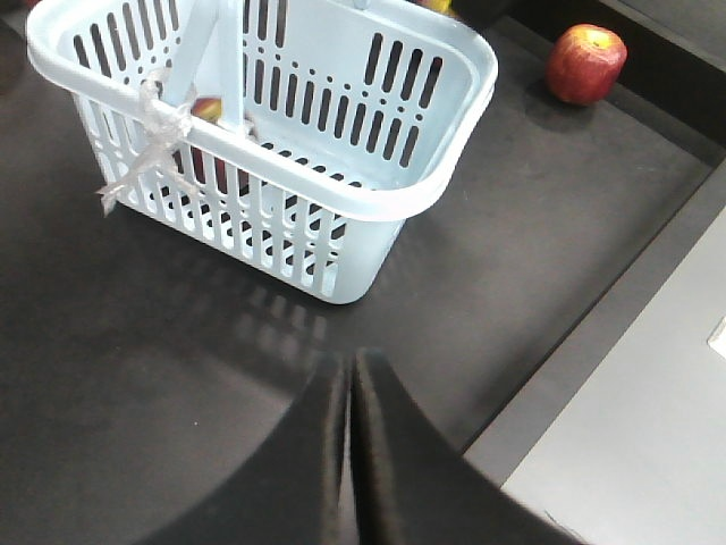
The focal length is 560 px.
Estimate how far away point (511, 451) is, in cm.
35.8
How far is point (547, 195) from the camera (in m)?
0.53
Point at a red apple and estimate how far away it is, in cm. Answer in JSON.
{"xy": [585, 61], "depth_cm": 57.7}
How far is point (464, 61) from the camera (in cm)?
39.2
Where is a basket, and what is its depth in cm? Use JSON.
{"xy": [364, 97], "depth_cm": 46.1}
